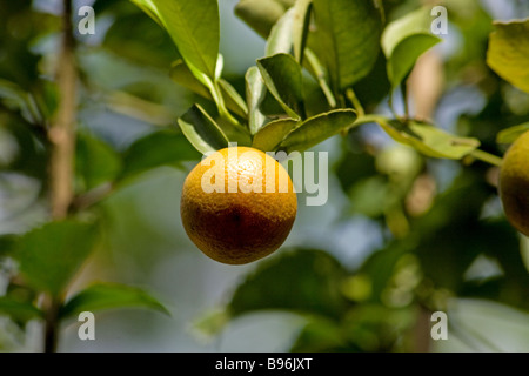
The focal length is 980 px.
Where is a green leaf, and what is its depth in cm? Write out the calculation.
Position in the image: (298, 294)
Opposite edges: (234, 293), (342, 279)
Span in pixels = √((342 − 234)² + (293 − 279)²) = 109 px
Actual span ≈ 7.0 cm
Depth = focal length × actual span ÷ span in pixels = 980 × 7.0 ÷ 109 = 62.9 cm
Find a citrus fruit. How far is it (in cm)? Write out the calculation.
Position in the image: (238, 205)
Opposite edges: (203, 253), (272, 158)
Span in pixels = √((272 − 203)² + (253 − 158)²) = 117 px
Actual span ≈ 4.0 cm
Depth = focal length × actual span ÷ span in pixels = 980 × 4.0 ÷ 117 = 33.5 cm
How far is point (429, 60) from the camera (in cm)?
70.8
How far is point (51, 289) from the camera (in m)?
0.481
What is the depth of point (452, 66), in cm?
75.3
